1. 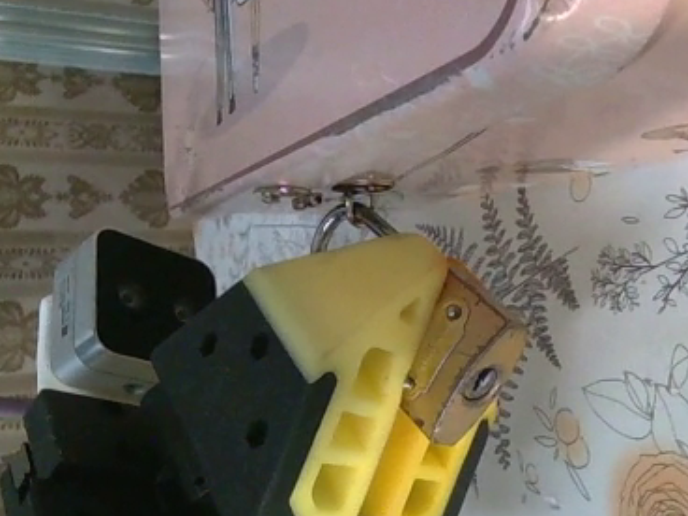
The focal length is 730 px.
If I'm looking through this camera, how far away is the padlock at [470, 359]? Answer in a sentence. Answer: The image puts the padlock at [470, 359] at a depth of 5.5 inches.
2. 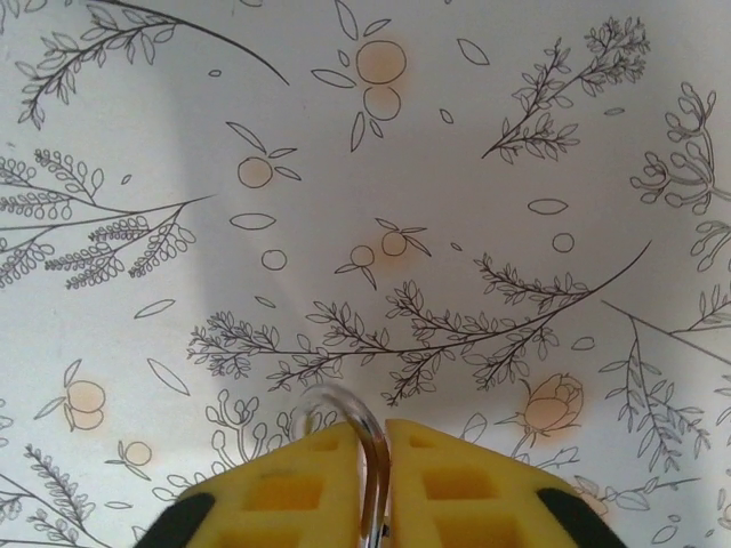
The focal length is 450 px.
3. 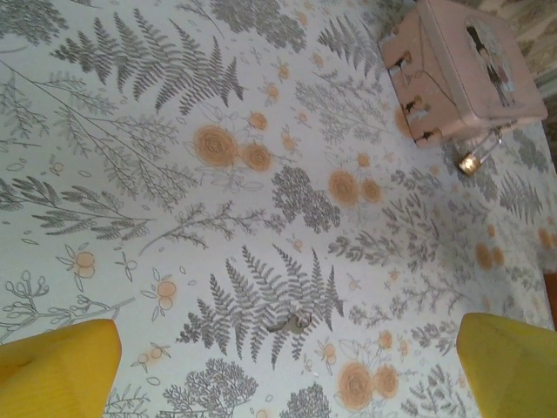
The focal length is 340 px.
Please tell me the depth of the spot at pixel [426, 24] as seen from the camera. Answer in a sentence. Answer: The z-distance from the camera to the spot at pixel [426, 24] is 16.6 inches.
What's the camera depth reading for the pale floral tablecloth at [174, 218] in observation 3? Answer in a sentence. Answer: The pale floral tablecloth at [174, 218] in observation 3 has a depth from the camera of 10.4 inches.
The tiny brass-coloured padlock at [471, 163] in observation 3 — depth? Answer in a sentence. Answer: The camera depth at the tiny brass-coloured padlock at [471, 163] in observation 3 is 19.5 inches.
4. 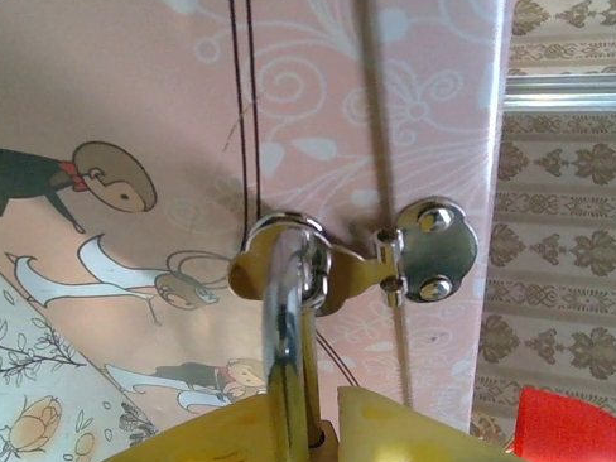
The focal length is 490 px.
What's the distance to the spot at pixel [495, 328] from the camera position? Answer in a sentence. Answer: From the lens, the spot at pixel [495, 328] is about 27.0 inches away.
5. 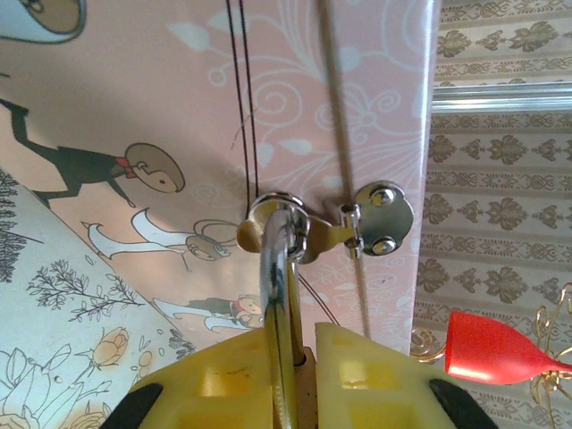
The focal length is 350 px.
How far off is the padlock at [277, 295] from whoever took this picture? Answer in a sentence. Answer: Judging by eye, the padlock at [277, 295] is 2.6 inches from the camera.
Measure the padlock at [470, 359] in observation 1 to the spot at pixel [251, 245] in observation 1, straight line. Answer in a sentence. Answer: The distance separating the padlock at [470, 359] in observation 1 and the spot at pixel [251, 245] in observation 1 is roughly 15.1 inches.
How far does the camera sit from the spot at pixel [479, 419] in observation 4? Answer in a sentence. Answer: Measured from the camera, the spot at pixel [479, 419] in observation 4 is 25.6 inches away.
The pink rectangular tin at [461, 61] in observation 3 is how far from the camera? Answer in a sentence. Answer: The camera is separated from the pink rectangular tin at [461, 61] in observation 3 by 16.5 inches.
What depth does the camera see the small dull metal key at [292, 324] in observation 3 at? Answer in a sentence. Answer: The image puts the small dull metal key at [292, 324] in observation 3 at a depth of 11.5 inches.
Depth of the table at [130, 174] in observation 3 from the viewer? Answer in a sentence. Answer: The camera is separated from the table at [130, 174] in observation 3 by 10.1 inches.
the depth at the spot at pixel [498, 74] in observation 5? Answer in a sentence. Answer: The spot at pixel [498, 74] in observation 5 has a depth from the camera of 28.0 inches.
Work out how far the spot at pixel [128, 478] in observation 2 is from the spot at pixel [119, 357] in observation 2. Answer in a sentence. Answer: The vector from the spot at pixel [128, 478] in observation 2 to the spot at pixel [119, 357] in observation 2 has a length of 1.3 inches.
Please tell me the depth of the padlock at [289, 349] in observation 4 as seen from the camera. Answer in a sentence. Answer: The distance between the lens and the padlock at [289, 349] in observation 4 is 2.6 inches.
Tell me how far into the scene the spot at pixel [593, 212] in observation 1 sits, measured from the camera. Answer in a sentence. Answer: The estimated depth of the spot at pixel [593, 212] in observation 1 from the camera is 7.3 inches.
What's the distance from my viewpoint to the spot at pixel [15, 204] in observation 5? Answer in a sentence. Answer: Looking through the camera, the spot at pixel [15, 204] in observation 5 is about 4.5 inches away.
